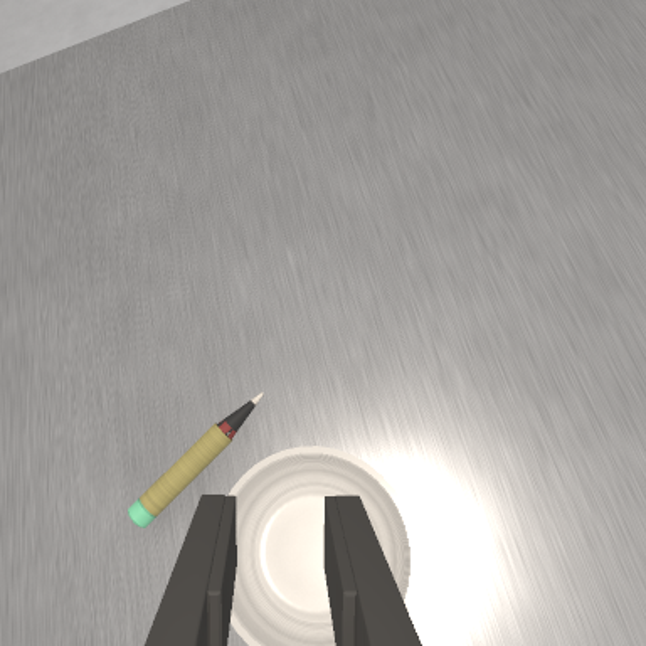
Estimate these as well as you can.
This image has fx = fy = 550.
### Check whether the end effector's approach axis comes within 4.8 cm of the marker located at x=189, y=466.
Nope

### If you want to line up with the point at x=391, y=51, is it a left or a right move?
From what I can see, right.

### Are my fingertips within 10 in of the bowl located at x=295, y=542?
Yep

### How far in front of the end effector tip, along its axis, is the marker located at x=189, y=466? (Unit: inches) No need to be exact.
5 in from the fingertips.

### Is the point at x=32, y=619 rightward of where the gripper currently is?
Nope

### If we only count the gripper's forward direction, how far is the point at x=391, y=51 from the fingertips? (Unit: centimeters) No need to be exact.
Roughly 25 cm.

